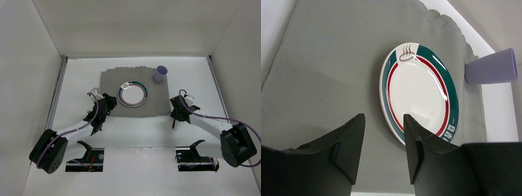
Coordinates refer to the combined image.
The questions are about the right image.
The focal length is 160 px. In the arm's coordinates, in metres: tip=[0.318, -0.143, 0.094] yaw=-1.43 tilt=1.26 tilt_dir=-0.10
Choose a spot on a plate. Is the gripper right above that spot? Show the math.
Plate: at (418, 94)
Where the gripper would land: (352, 126)
Error right in the picture ~ 0.124 m
Error up in the picture ~ 0.069 m
Picture right, in the arm's axes = (cos(yaw), sin(yaw)) = (cos(-1.43), sin(-1.43)) = (0.140, -0.990)
Picture up, in the arm's axes = (-sin(yaw), cos(yaw)) = (0.990, 0.140)
Move = error right * picture right + error up * picture up = 0.124 * (0.140, -0.990) + 0.069 * (0.990, 0.140) = (0.086, -0.113) m
Target = tip + move = (0.318, -0.143) + (0.086, -0.113) = (0.404, -0.256) m
Distance to move = sqrt(0.086**2 + (-0.113)**2) = 0.142 m
Lined up (within 0.02 m)? 0.142 >= 0.02, so no
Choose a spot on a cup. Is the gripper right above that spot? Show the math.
Cup: at (491, 67)
Where the gripper would land: (352, 126)
Error right in the picture ~ 0.301 m
Error up in the picture ~ 0.151 m
Picture right, in the arm's axes = (cos(yaw), sin(yaw)) = (cos(-1.43), sin(-1.43)) = (0.140, -0.990)
Picture up, in the arm's axes = (-sin(yaw), cos(yaw)) = (0.990, 0.140)
Move = error right * picture right + error up * picture up = 0.301 * (0.140, -0.990) + 0.151 * (0.990, 0.140) = (0.192, -0.277) m
Target = tip + move = (0.318, -0.143) + (0.192, -0.277) = (0.510, -0.420) m
Distance to move = sqrt(0.192**2 + (-0.277)**2) = 0.337 m
Lined up (within 0.02 m)? 0.337 >= 0.02, so no
